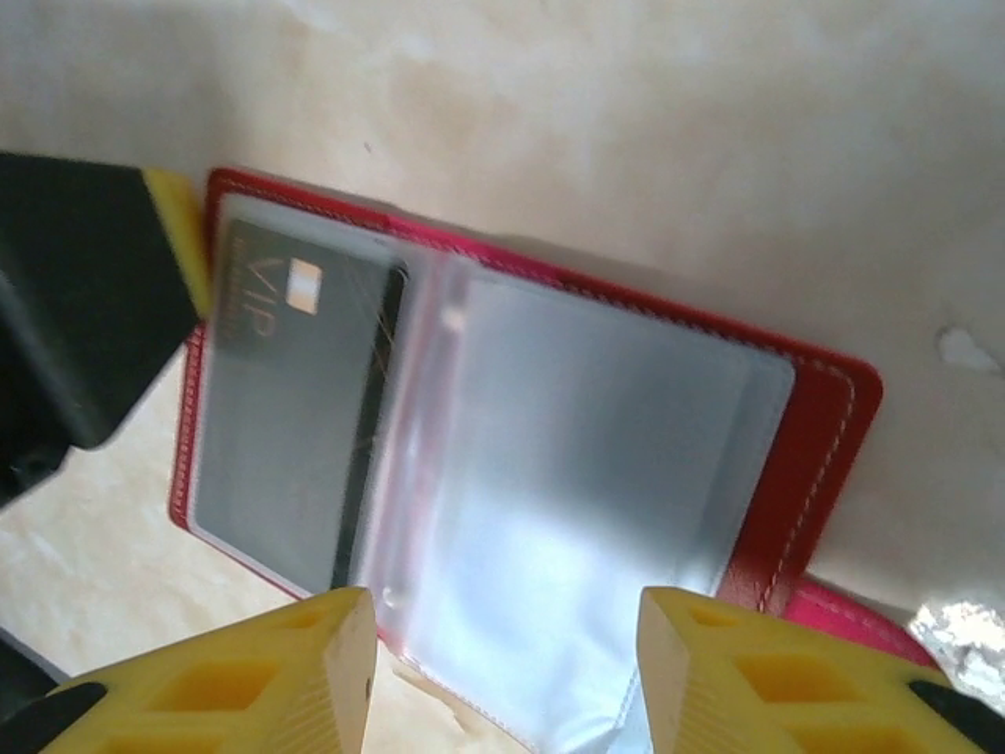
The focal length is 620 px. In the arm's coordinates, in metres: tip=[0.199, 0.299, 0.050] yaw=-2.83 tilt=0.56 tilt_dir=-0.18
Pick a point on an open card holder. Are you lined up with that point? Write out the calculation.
Open card holder: pixel (826, 413)
Where the gripper would land: (598, 520)
Error right in the image ≈ 0.040 m
Error up in the image ≈ 0.027 m
Image right, in the arm's axes = (cos(yaw), sin(yaw)) = (cos(-2.83), sin(-2.83)) = (-0.952, -0.307)
Image up, in the arm's axes = (-sin(yaw), cos(yaw)) = (0.307, -0.952)
Move = error right * image right + error up * image up = 0.040 * (-0.952, -0.307) + 0.027 * (0.307, -0.952) = (-0.030, -0.038) m
Goal = tip + move = (0.199, 0.299) + (-0.030, -0.038) = (0.169, 0.261) m
Length of the move = sqrt((-0.030)^2 + (-0.038)^2) = 0.048 m
Lined up (within 0.02 m)? 0.048 >= 0.02, so no
